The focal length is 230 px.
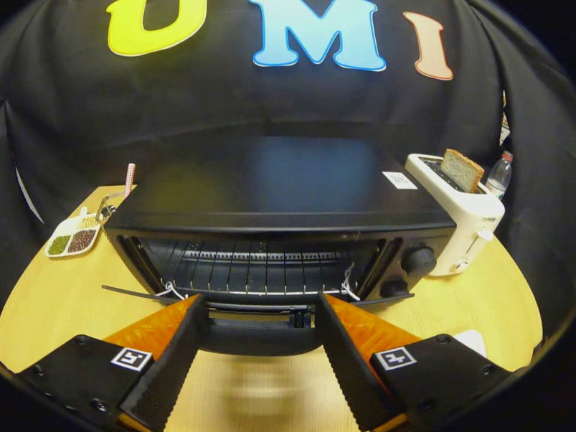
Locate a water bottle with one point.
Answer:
(500, 174)

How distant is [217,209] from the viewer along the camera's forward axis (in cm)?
19.3

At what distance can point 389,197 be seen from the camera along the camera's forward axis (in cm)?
21.7

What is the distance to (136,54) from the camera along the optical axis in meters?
0.356

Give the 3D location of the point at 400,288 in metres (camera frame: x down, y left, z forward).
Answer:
(0.099, -0.136, 0.246)

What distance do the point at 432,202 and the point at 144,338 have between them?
0.266 meters

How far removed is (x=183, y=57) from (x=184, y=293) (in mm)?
590

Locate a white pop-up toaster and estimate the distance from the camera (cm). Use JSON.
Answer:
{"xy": [468, 219], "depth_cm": 27.2}

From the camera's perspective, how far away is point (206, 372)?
22.4 centimetres

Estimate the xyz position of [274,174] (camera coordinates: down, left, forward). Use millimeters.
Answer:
(-52, 14, 251)

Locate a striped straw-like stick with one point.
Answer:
[129,179]

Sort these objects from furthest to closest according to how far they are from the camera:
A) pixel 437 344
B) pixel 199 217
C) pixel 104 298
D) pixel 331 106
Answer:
pixel 331 106 > pixel 104 298 > pixel 199 217 > pixel 437 344

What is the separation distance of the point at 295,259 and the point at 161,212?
0.668 ft

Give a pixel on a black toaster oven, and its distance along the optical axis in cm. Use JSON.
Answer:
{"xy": [267, 186], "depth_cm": 22.5}

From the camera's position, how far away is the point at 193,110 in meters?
0.503

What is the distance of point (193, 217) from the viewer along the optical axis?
183 millimetres

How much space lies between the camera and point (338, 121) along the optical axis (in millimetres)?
583

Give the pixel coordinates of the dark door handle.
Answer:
(260,336)

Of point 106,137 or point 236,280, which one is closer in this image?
point 236,280

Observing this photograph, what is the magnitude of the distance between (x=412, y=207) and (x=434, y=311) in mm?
247

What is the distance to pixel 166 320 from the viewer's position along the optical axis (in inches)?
4.03

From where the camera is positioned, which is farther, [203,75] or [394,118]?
[394,118]
